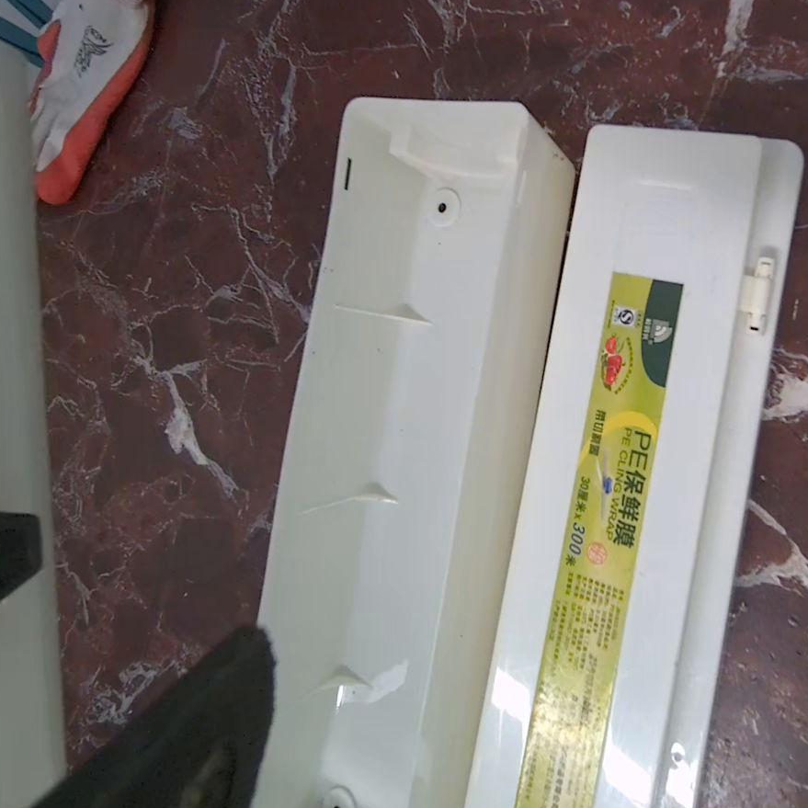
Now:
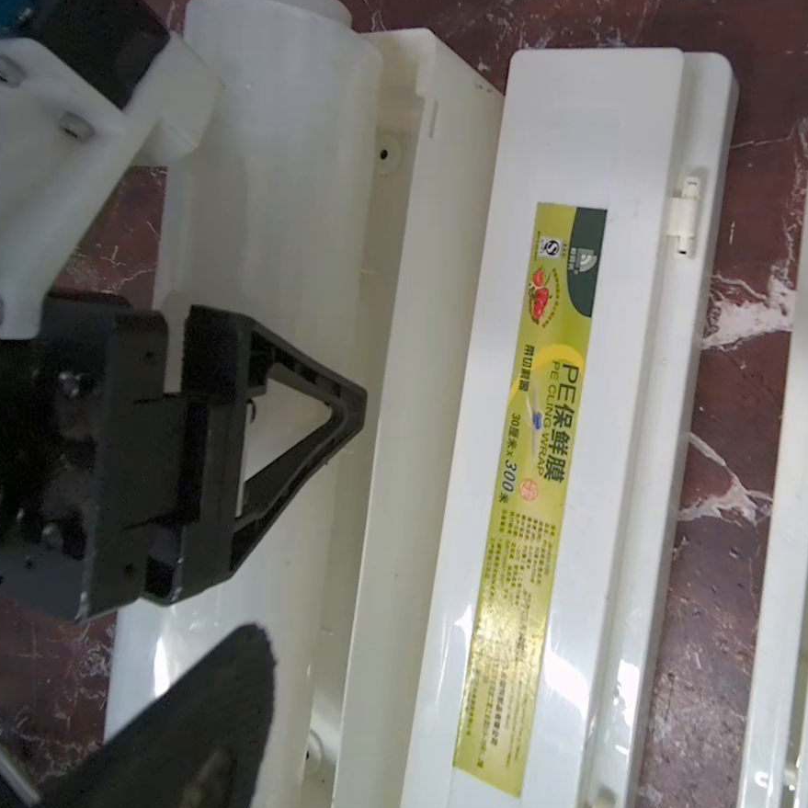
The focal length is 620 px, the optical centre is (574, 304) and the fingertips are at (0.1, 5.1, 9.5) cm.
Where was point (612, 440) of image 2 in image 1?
[684, 508]
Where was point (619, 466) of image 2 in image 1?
[691, 534]
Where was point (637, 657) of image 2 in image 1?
[701, 723]
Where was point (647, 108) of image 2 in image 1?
[725, 190]
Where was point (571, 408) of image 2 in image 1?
[642, 475]
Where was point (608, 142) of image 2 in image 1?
[686, 219]
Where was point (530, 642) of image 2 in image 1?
[595, 707]
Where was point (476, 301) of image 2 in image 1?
[547, 362]
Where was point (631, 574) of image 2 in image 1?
[697, 641]
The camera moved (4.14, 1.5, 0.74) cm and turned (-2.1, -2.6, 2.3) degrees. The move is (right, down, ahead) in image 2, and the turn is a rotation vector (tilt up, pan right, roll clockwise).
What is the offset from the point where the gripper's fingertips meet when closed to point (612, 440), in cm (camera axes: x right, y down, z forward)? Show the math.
Same point in image 1: (684, 508)
Lens distortion: small
With the camera's turn undone = (684, 508) rotated by (2.1, 2.6, -2.3) degrees = (720, 480)
Parallax in x = 720 - 612 = 108 px
Pixels from centre = 720 - 574 = 146 px
Depth = (focal length * move right - pixels from centre * move ahead) / parallax = (620 * 4.14 - 146 * 0.74) / 108 = (2566.8 - 108.04) / 108 = 2458.76 / 108 = 22.8 cm
Right of the camera ≈ 1.4 cm
Down from the camera ≈ 4.7 cm
From the fingertips = (right, down, depth) - fingertips = (1.4, 4.7, 22.8) - (0.1, 5.1, 9.5) = (1.3, -0.4, 13.3) cm
Between the fingers? no
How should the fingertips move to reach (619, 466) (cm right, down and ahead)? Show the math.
Same point in image 1: (691, 534)
Lens distortion: small
With the camera's turn undone = (691, 534) rotated by (2.1, 2.6, -2.3) degrees = (727, 505)
Parallax in x = 727 - 619 = 108 px
Pixels from centre = 727 - 574 = 153 px
Depth = (focal length * move right - pixels from centre * move ahead) / parallax = (620 * 4.14 - 153 * 0.74) / 108 = (2566.8 - 113.22) / 108 = 2453.58 / 108 = 22.7 cm
Right of the camera ≈ 1.6 cm
Down from the camera ≈ 5.6 cm
From the fingertips = (right, down, depth) - fingertips = (1.6, 5.6, 22.7) - (0.1, 5.1, 9.5) = (1.5, 0.5, 13.2) cm
Between the fingers? no
